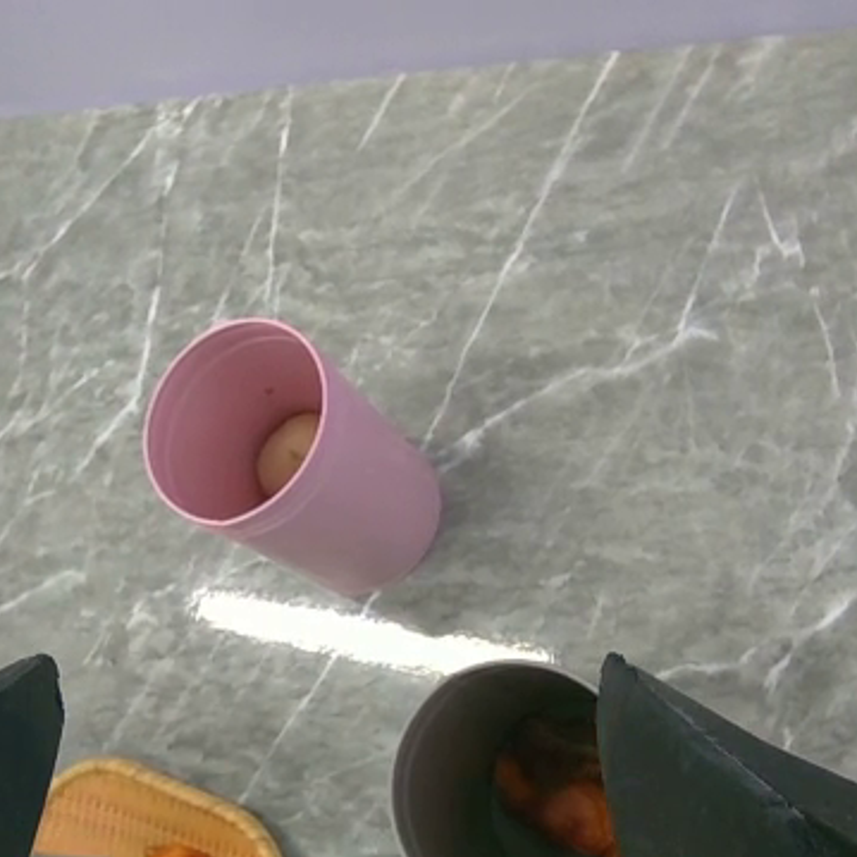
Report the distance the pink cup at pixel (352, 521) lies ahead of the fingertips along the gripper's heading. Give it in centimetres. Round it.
~25 cm.

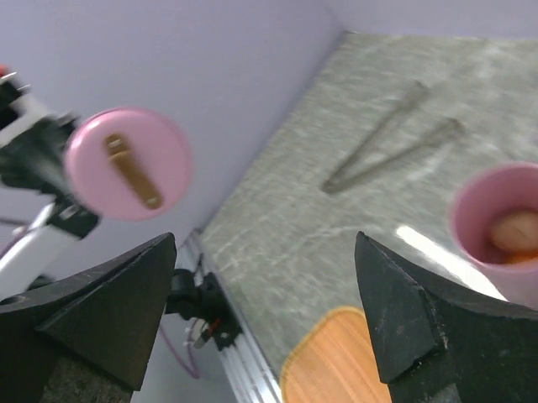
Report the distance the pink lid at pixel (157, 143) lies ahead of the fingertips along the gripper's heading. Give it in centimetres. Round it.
~15 cm.

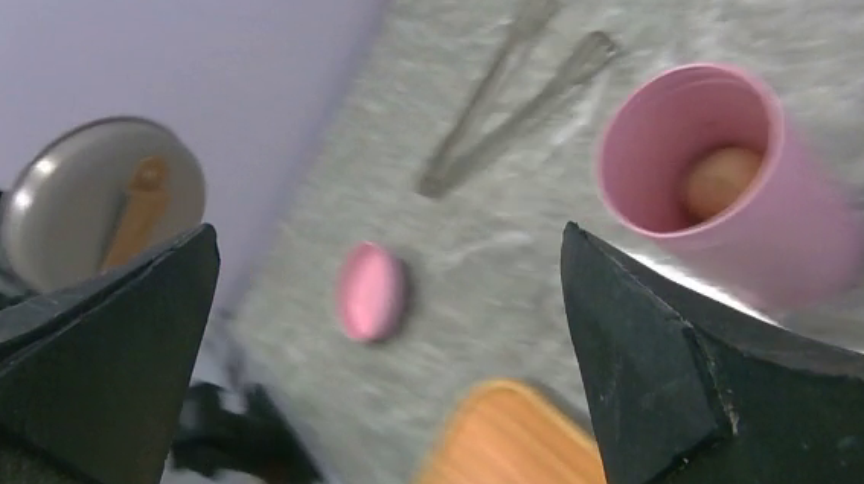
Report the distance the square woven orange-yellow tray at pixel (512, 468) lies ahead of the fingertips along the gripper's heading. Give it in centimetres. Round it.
~4 cm.

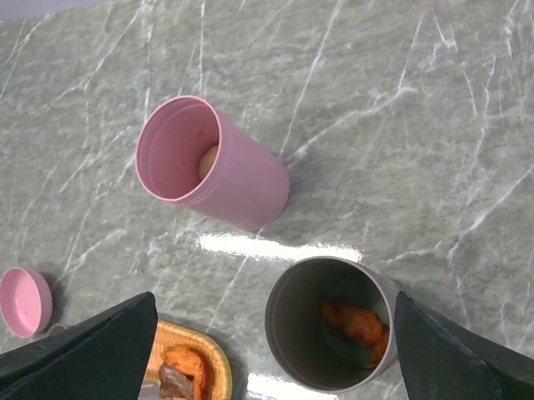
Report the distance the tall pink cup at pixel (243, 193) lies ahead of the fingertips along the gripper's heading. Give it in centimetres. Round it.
~24 cm.

